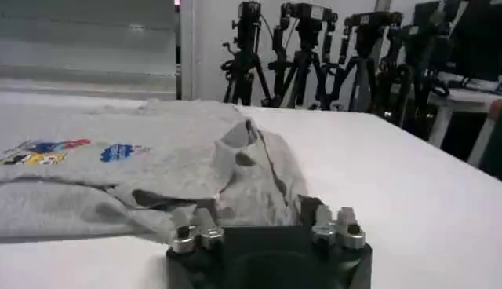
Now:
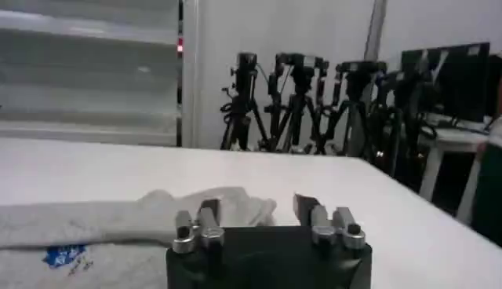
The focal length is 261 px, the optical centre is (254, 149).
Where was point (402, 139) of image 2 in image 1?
[411, 98]
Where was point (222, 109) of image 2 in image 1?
[223, 67]
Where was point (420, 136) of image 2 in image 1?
[430, 95]
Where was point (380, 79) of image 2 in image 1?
[393, 33]
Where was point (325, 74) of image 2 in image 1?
[332, 29]
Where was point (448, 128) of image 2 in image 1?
[458, 88]
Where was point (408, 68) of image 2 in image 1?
[422, 21]
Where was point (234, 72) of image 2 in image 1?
[235, 25]
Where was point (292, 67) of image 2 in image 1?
[298, 19]
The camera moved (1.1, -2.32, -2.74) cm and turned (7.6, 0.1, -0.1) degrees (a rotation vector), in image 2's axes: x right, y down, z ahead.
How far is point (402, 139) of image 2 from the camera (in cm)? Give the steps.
Match in image 1: (411, 98)
Lens distortion: small
Without the rotation = (411, 98) rotated by (-7.6, -0.1, 0.1) degrees = (408, 134)
Shift in x = 408 - 402 = 6 px, too small to triangulate
Depth ≈ 122.9 cm
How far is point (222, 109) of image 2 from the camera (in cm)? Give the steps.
Match in image 1: (223, 67)
Lens distortion: small
Without the rotation = (223, 67) rotated by (-7.6, -0.1, 0.1) degrees = (224, 104)
Shift in y = 104 - 109 = -5 px, too small to triangulate
Depth ≈ 127.3 cm
